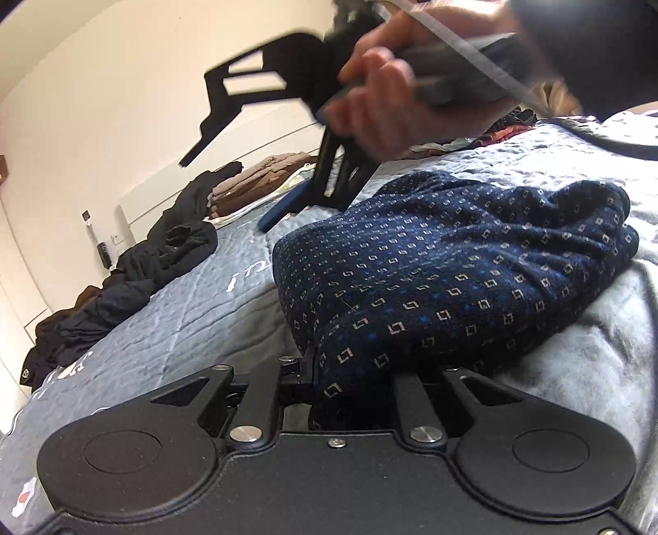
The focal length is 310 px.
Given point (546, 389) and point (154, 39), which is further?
point (154, 39)

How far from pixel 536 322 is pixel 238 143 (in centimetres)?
190.8

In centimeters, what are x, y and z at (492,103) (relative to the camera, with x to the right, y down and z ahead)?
(7.5, -8.1, 11.8)

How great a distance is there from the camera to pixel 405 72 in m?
0.120

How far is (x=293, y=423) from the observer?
155 mm

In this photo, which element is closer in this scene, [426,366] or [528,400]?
[528,400]

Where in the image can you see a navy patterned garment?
(452,264)

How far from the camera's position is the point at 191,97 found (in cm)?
158.0

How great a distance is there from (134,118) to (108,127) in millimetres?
214

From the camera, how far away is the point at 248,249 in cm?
65.4

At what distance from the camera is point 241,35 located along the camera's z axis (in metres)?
1.527

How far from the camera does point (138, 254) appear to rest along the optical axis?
0.755 m

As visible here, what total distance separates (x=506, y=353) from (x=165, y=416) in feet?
0.433

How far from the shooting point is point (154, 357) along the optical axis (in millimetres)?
338

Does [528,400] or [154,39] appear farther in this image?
[154,39]

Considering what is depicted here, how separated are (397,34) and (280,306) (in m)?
0.271

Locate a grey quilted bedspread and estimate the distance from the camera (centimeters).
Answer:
[172, 324], 42.3 centimeters

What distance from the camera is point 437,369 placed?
0.096m

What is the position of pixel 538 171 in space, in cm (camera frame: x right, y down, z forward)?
(26.9, -13.3, 32.7)
